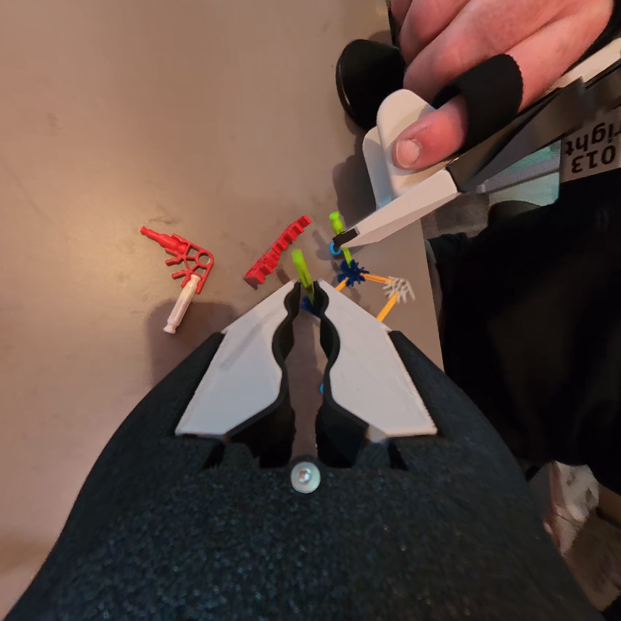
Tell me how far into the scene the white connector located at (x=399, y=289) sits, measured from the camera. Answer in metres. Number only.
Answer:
0.210
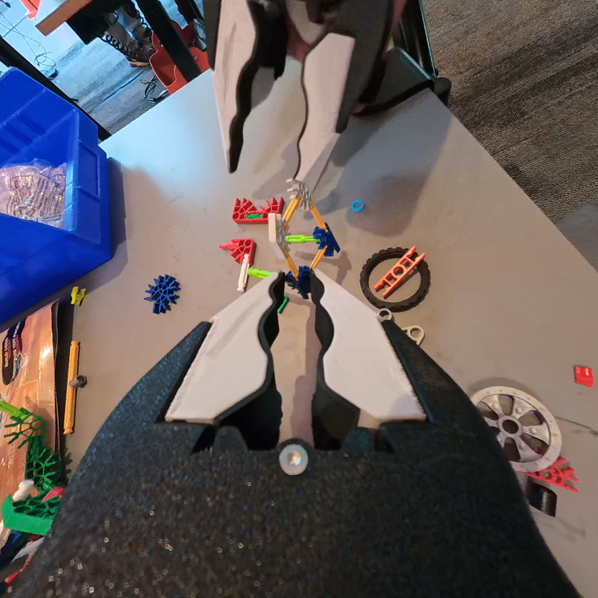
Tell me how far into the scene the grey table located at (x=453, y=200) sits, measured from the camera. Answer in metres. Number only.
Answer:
0.179
